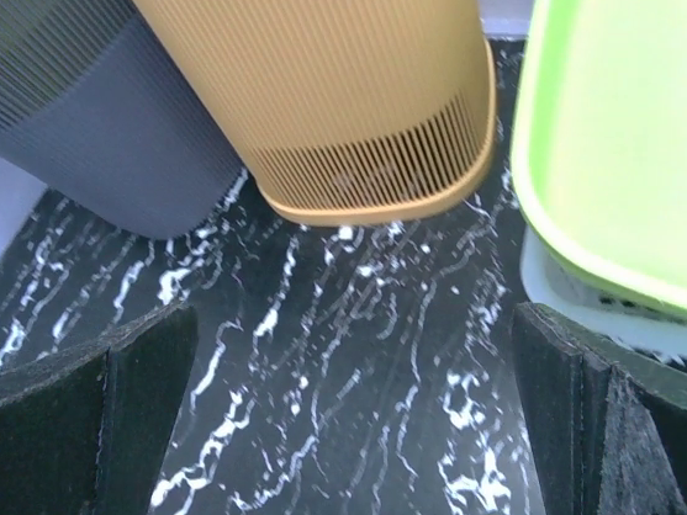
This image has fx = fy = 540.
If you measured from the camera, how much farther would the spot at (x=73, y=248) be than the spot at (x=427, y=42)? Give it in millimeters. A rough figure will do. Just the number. 282
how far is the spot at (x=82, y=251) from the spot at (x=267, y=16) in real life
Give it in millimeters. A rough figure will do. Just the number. 405
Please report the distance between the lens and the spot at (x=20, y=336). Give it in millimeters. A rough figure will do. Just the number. 585
